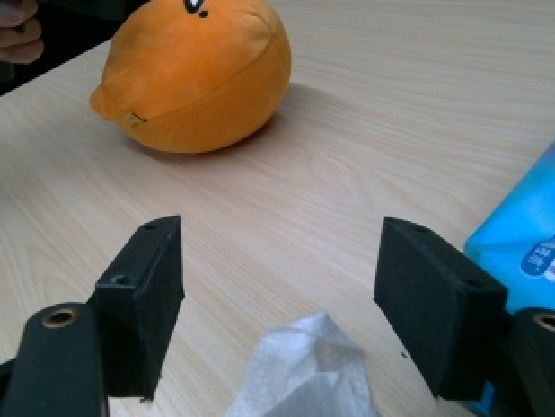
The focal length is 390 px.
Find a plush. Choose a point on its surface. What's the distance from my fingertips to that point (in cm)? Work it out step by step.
Where the fingertips would meet: pixel (272, 238), depth ~ 11.2 cm
Plush: pixel (191, 90), depth ~ 24.8 cm
Forward = object depth - fingertip depth = 24.8 - 11.2 = 13.6 cm
Right of the fingertips ~ -4.1 cm
Down from the fingertips ~ -8.6 cm
Distance = sqrt(forward**2 + right**2 + down**2) = sqrt(13.6**2 + (-4.1)**2 + (-8.6)**2) = 16.6 cm
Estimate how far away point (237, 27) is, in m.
0.24
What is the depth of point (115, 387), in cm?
7.3
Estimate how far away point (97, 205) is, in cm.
29.6
